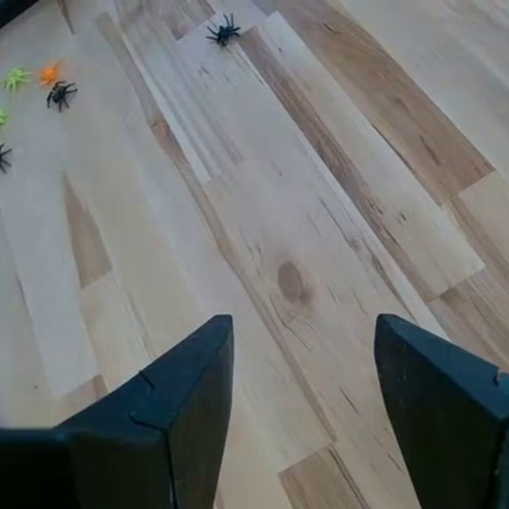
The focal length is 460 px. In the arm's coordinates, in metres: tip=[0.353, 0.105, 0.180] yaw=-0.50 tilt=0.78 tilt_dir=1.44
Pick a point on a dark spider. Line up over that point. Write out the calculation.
Dark spider: pixel (228, 30)
Going straight down, the gripper lands at: (390, 388)
Error right in the image ≈ -0.112 m
Error up in the image ≈ 0.309 m
Image right, in the arm's axes = (cos(yaw), sin(yaw)) = (cos(-0.50), sin(-0.50)) = (0.878, -0.479)
Image up, in the arm's axes = (-sin(yaw), cos(yaw)) = (0.479, 0.878)
Move = error right × image right + error up × image up = -0.112 × (0.878, -0.479) + 0.309 × (0.479, 0.878) = (0.050, 0.325) m
Goal = tip + move = (0.353, 0.105) + (0.050, 0.325) = (0.403, 0.430) m
Distance to move = √(0.050² + 0.325²) = 0.329 m
Lined up before the move (within 0.02 m)? 0.329 ≥ 0.02, so no
